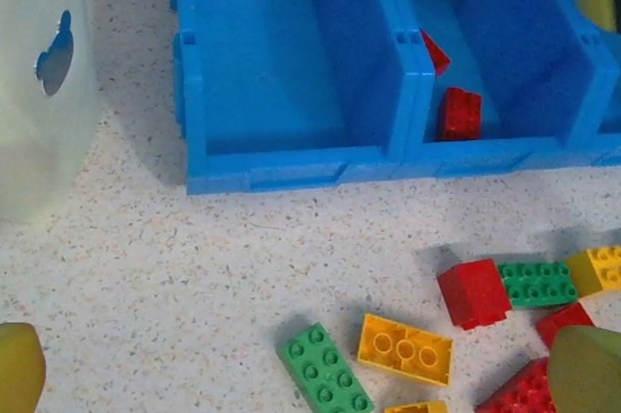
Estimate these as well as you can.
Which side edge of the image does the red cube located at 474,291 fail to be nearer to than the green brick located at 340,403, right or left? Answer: left
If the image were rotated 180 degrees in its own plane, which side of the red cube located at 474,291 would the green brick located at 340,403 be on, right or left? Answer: right
